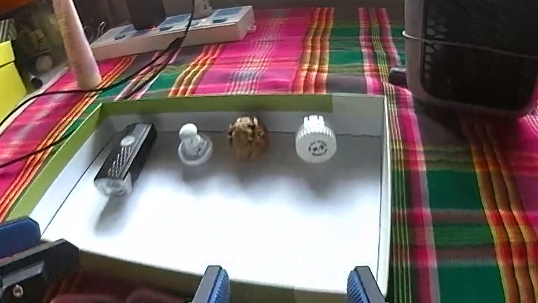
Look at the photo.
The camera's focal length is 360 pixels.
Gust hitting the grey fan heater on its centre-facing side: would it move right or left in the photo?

right

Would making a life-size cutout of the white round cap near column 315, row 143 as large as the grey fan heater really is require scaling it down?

no

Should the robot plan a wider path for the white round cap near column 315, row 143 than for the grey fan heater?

no

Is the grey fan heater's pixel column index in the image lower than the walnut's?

no

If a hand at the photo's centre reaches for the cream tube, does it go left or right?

left

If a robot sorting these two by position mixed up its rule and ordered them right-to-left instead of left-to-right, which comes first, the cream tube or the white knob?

the white knob

